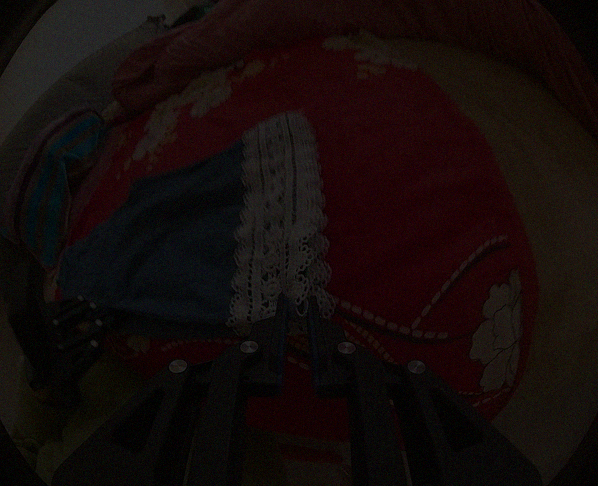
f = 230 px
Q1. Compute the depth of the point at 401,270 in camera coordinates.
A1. I'd estimate 13.9 cm.

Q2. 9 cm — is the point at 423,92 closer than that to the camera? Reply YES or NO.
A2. NO.

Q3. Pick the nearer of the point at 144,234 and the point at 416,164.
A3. The point at 416,164 is the nearer one.

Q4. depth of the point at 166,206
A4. Approximately 23.0 cm.

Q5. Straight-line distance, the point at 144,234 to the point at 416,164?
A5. Best guess: 30.0 cm.

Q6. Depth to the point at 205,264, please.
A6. Estimated at 18.2 cm.

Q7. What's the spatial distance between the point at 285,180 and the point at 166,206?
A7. It comes to 14.8 cm.

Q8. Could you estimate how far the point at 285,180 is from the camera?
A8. About 18.1 cm from the camera.

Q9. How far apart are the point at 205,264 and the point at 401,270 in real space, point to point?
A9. ~15.1 cm

